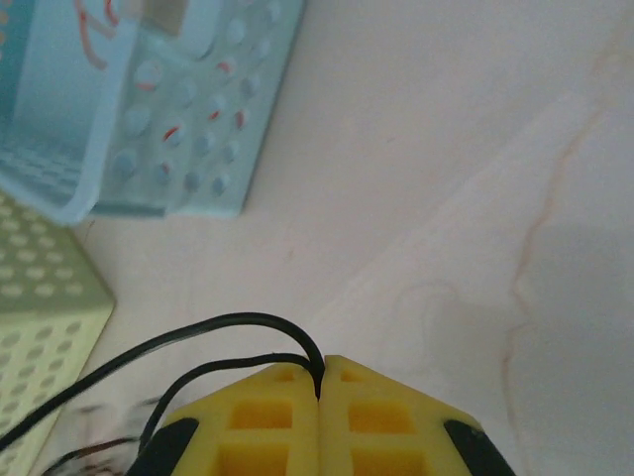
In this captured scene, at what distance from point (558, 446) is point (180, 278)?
0.591ft

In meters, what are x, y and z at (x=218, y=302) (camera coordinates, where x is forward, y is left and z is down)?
(0.197, 0.049, 0.033)

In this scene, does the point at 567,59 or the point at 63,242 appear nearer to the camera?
the point at 567,59

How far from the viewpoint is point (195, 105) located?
14.2 cm

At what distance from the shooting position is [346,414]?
0.220ft

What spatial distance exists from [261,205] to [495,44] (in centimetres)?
11.5

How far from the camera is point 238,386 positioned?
0.08 m

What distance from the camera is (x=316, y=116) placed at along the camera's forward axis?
0.17 m

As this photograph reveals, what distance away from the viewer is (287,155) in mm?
179

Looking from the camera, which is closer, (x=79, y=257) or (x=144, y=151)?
(x=144, y=151)

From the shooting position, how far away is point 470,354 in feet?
0.44

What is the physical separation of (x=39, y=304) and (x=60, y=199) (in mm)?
105

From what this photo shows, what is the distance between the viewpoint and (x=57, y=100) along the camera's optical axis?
284mm

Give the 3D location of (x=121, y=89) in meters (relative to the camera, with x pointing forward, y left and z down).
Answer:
(0.110, 0.055, -0.042)

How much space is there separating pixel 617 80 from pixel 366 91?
0.275ft

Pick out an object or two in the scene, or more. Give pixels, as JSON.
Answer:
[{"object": "black cable", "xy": [233, 321]}]

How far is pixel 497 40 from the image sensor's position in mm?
135

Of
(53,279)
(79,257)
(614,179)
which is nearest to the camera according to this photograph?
(614,179)
